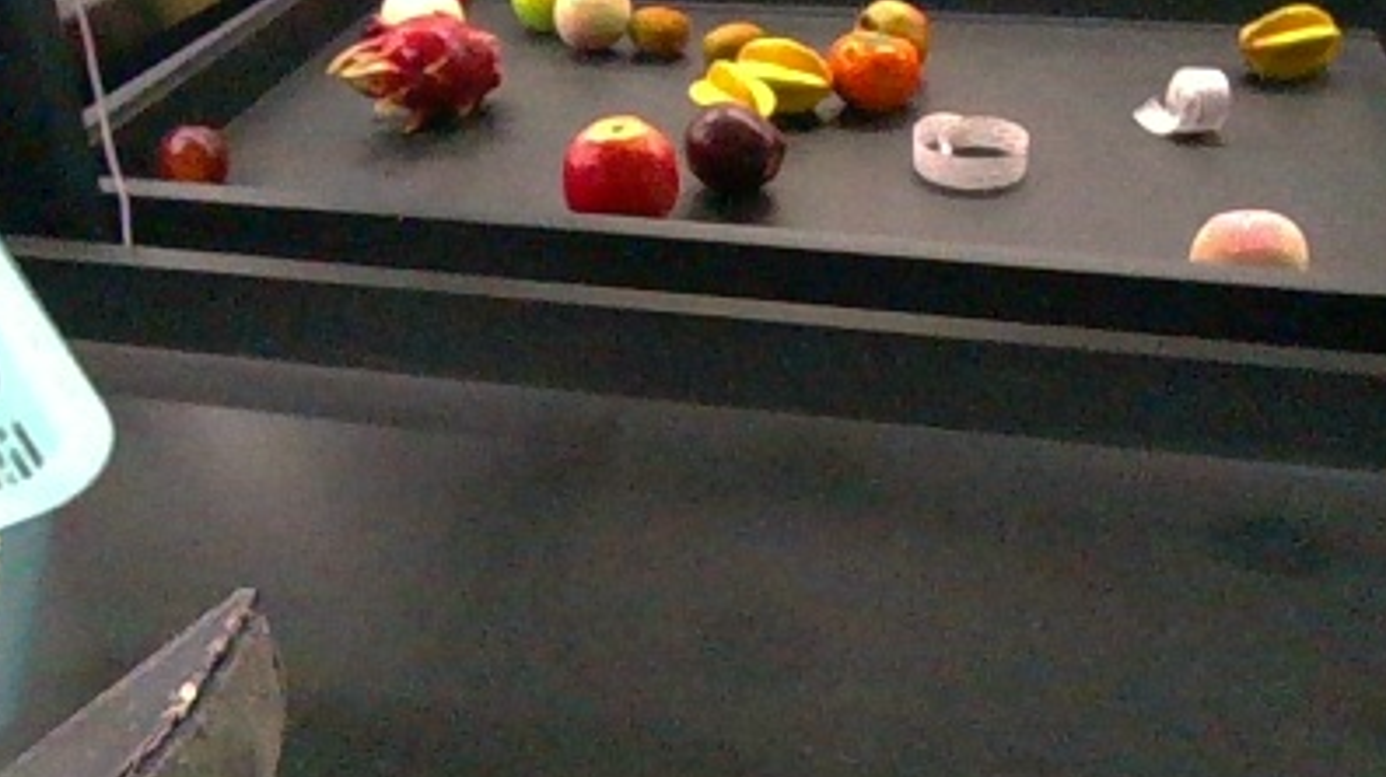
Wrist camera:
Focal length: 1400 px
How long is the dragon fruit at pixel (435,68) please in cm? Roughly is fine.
About 13 centimetres.

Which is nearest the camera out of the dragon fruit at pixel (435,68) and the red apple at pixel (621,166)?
The red apple.

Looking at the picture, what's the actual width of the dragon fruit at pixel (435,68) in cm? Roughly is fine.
About 9 centimetres.

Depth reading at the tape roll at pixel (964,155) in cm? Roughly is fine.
About 118 centimetres.

